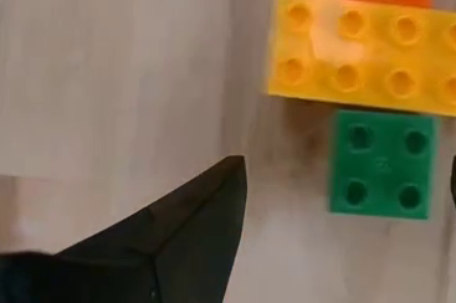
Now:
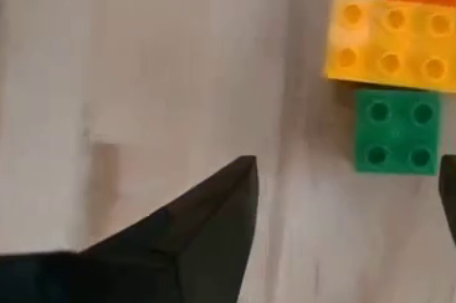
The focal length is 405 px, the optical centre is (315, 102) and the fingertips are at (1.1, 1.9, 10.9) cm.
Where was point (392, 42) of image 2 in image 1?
[348, 51]
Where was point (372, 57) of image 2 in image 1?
[324, 69]
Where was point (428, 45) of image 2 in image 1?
[392, 54]
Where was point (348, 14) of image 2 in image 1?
[294, 16]
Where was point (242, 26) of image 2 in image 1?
[174, 36]
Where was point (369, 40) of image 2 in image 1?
[320, 48]
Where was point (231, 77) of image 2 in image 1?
[160, 98]
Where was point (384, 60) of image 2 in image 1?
[339, 72]
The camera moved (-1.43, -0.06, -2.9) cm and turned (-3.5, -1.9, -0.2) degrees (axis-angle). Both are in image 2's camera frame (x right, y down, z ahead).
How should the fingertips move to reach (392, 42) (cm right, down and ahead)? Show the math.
Same point in image 1: (348, 51)
Lens distortion: small
Corrected for the turn = (348, 51) rotated by (3.5, 1.9, 0.2) degrees = (362, 26)
Parallax in x = 362 − 392 = -30 px
Pixels from centre = 362 − 315 = 47 px
Depth = (focal length × move right − pixels from centre × move ahead) / parallax = (405 × (-1.43) − 47 × (-2.9)) / (-30) = (-579.15 − (-136.3)) / (-30) = -442.85 / (-30) = 14.8 cm
Right of the camera = (x − centre x) × depth / focal length = (392 − 315) × 14.8 / 405 = 2.8 cm
Down from the camera = (y − centre y) × depth / focal length = (42 − 102) × 14.8 / 405 = -2.2 cm
From the fingertips = (right, down, depth) − fingertips = (2.8, -2.2, 14.8) − (1.1, 1.9, 10.9) = (1.7, -4.1, 3.9) cm
Between the fingers? no
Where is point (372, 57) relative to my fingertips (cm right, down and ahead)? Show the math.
Same point in image 1: (324, 69)
Lens distortion: small
Corrected for the turn = (324, 69) rotated by (3.5, 1.9, 0.2) degrees = (338, 44)
Parallax in x = 338 − 372 = -34 px
Pixels from centre = 338 − 315 = 23 px
Depth = (focal length × move right − pixels from centre × move ahead) / parallax = (405 × (-1.43) − 23 × (-2.9)) / (-34) = (-579.15 − (-66.7)) / (-34) = -512.45 / (-34) = 15.1 cm
Right of the camera = (x − centre x) × depth / focal length = (372 − 315) × 15.1 / 405 = 2.1 cm
Down from the camera = (y − centre y) × depth / focal length = (57 − 102) × 15.1 / 405 = -1.7 cm
From the fingertips = (right, down, depth) − fingertips = (2.1, -1.7, 15.1) − (1.1, 1.9, 10.9) = (1.0, -3.6, 4.2) cm
Between the fingers? no
